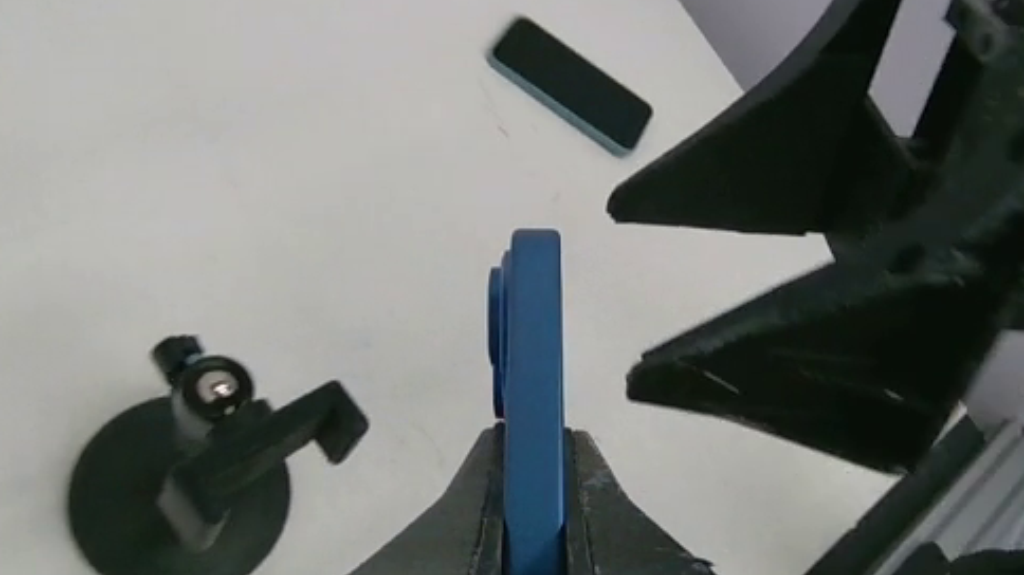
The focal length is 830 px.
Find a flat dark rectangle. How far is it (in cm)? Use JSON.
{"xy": [572, 81], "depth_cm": 71.2}
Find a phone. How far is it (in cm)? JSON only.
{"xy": [536, 358], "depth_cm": 11.5}
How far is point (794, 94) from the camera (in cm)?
27.2
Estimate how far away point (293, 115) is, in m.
0.582
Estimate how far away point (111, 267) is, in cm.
48.4
